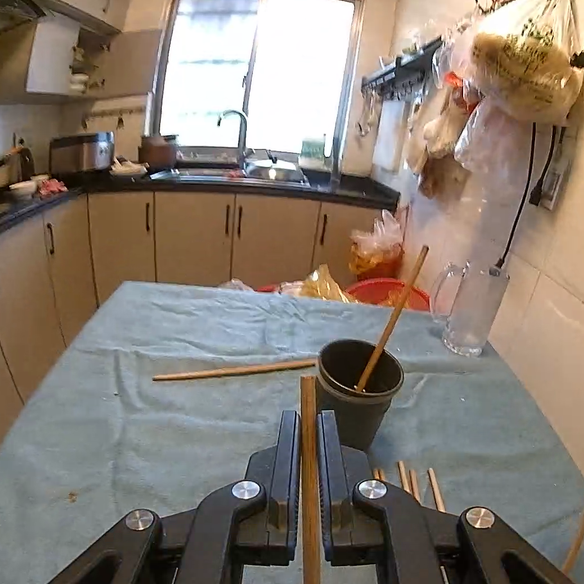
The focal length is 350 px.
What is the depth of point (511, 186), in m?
0.623
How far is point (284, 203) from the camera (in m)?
1.404
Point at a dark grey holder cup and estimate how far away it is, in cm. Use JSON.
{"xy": [340, 361], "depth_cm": 33.9}
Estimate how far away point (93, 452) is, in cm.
27.8
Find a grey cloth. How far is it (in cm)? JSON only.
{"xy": [103, 443], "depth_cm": 29.2}
